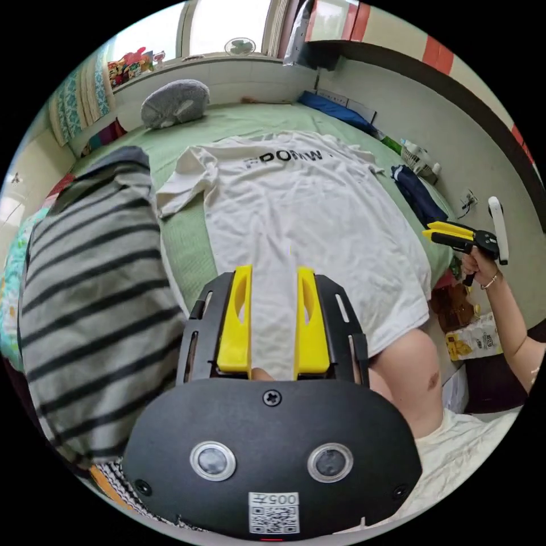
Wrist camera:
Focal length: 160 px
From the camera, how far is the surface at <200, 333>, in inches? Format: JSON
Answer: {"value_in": 2.9}
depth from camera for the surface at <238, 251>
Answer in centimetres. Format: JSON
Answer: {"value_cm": 25.4}
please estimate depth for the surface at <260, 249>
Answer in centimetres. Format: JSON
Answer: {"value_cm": 26.3}
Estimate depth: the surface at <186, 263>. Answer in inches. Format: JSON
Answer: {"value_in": 9.4}
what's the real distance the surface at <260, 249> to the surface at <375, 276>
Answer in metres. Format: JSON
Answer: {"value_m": 0.217}
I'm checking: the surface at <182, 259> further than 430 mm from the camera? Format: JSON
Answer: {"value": false}
